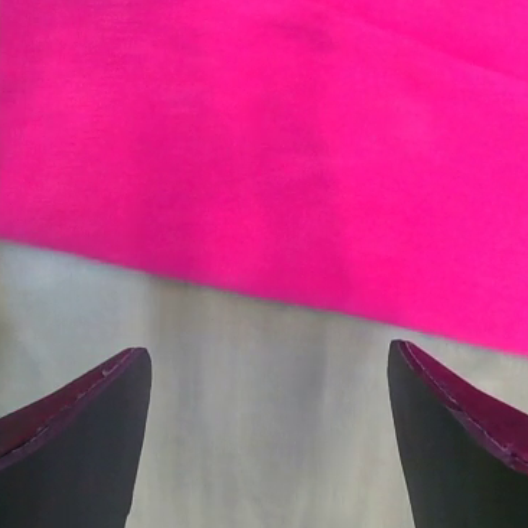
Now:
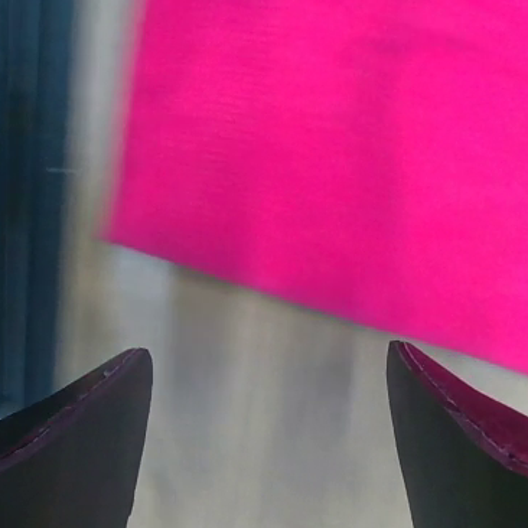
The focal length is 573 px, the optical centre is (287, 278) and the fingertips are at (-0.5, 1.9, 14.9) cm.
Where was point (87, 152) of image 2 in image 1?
out of view
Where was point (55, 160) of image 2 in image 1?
out of view
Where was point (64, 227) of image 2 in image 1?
out of view
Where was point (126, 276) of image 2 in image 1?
[10, 269]
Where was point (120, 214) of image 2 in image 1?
out of view
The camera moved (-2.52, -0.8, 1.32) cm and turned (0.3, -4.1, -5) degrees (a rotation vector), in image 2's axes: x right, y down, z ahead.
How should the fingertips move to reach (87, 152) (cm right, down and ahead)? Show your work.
Match in image 1: out of view, so can't triangulate
Estimated depth ≈ 16.5 cm
Right of the camera = (x - centre x) · depth / focal length = (87 - 287) · 16.5 / 573 = -5.8 cm
Down from the camera = (y - centre y) · depth / focal length = (152 - 278) · 16.5 / 573 = -3.6 cm
Offset = (right, down, depth) - fingertips = (-5.8, -3.6, 16.5) - (-0.5, 1.9, 14.9) = (-5.3, -5.5, 1.6) cm
Would the fingertips close on that exact spot? no
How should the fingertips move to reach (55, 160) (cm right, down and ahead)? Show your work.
Match in image 1: out of view, so can't triangulate
Estimated depth ≈ 16.6 cm
Right of the camera = (x - centre x) · depth / focal length = (55 - 287) · 16.6 / 573 = -6.7 cm
Down from the camera = (y - centre y) · depth / focal length = (160 - 278) · 16.6 / 573 = -3.4 cm
Offset = (right, down, depth) - fingertips = (-6.7, -3.4, 16.6) - (-0.5, 1.9, 14.9) = (-6.2, -5.3, 1.7) cm
Would the fingertips close on that exact spot? no
